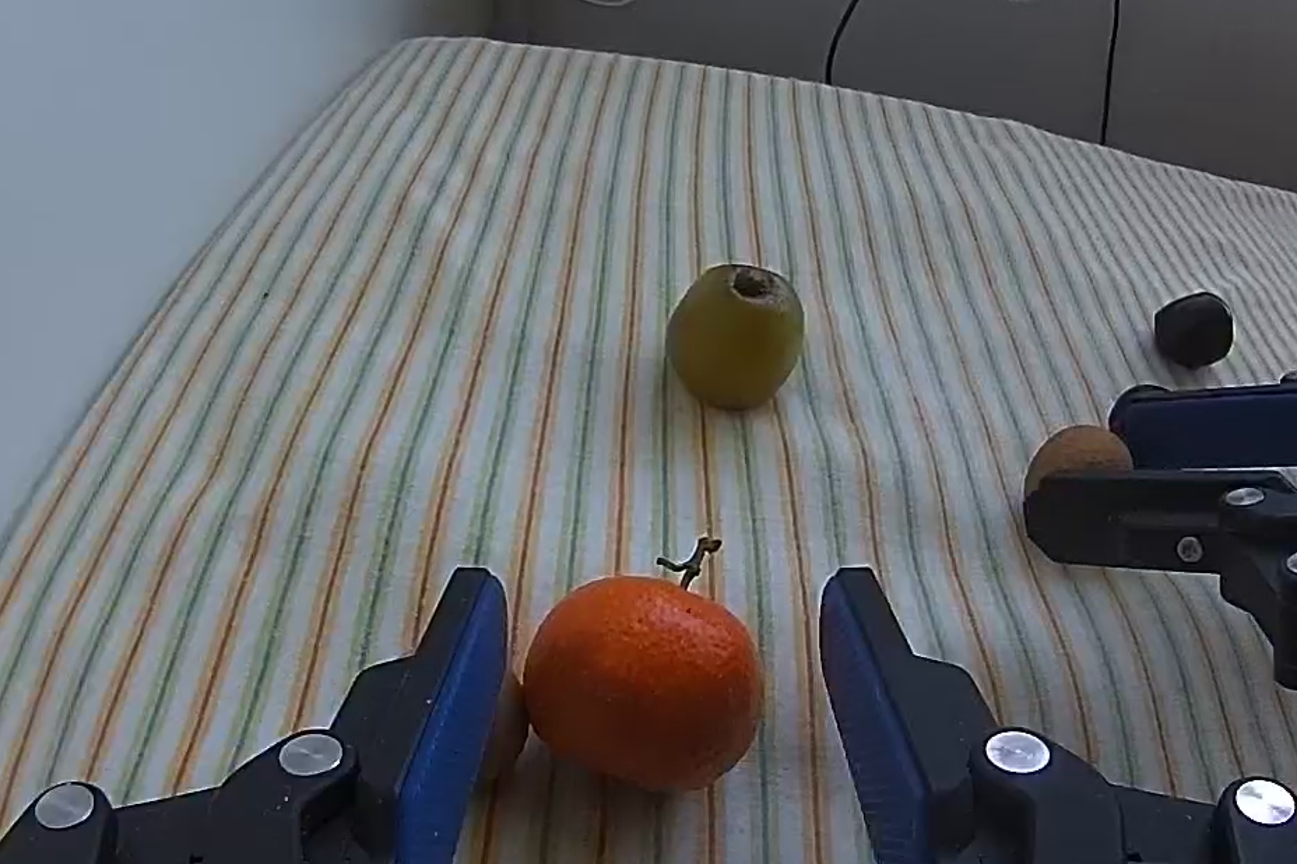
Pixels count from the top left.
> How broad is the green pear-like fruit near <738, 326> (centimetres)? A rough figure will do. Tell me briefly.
Maybe 3 cm.
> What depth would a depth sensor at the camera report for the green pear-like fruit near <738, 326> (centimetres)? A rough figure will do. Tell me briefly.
About 19 cm from the camera.
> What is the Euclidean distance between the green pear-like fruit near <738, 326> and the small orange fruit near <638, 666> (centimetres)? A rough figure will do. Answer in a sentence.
That's roughly 10 cm.
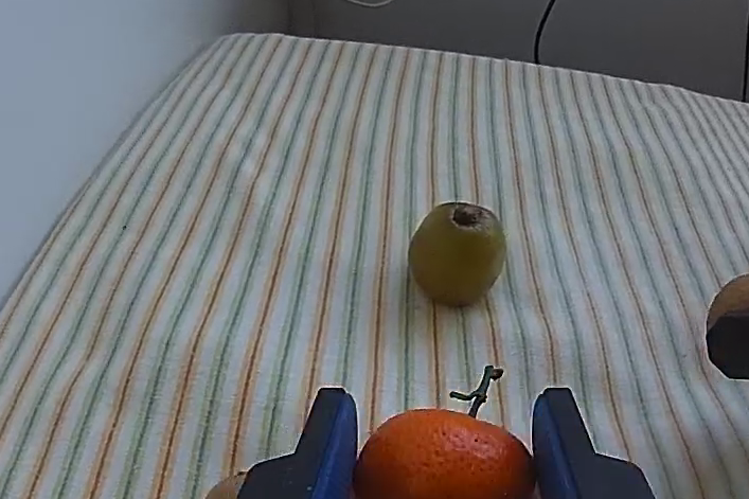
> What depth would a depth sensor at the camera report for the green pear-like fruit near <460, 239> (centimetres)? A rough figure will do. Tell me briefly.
About 21 cm from the camera.
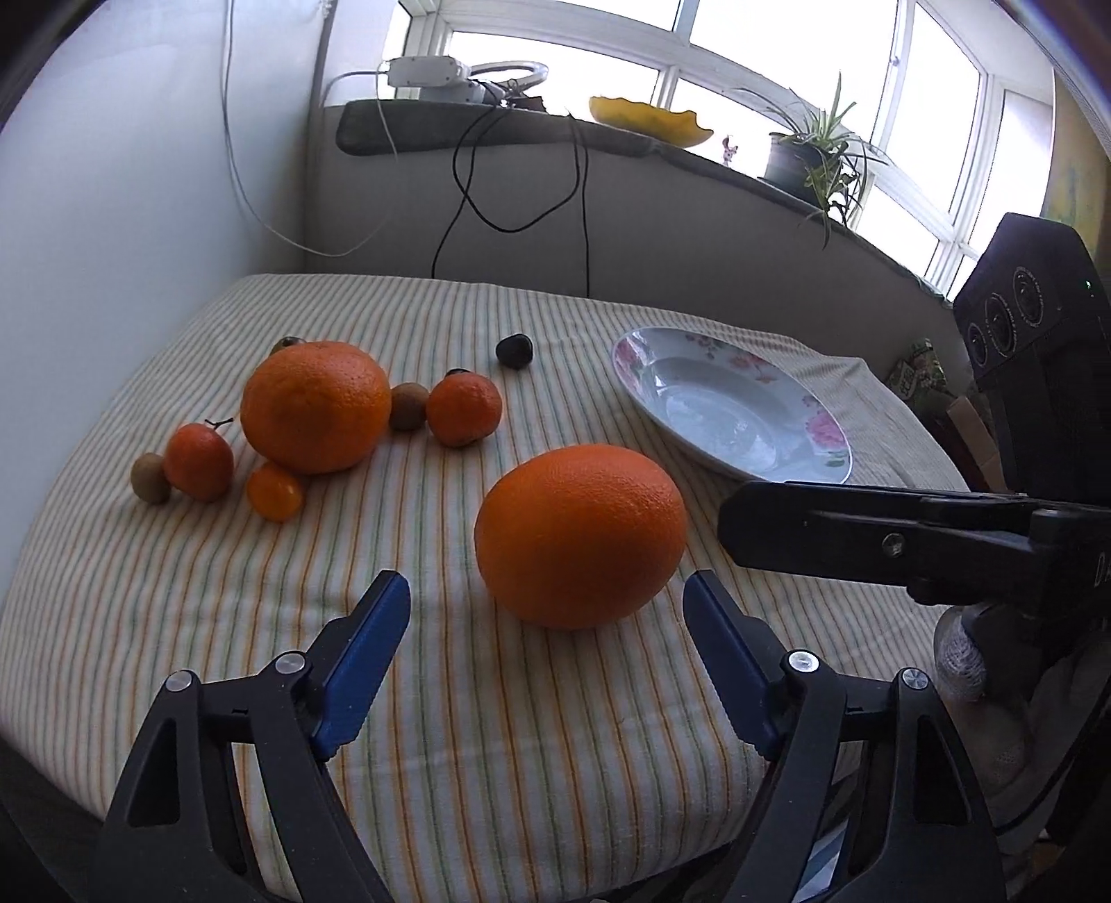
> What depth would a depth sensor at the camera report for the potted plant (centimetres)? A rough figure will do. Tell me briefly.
About 42 cm from the camera.
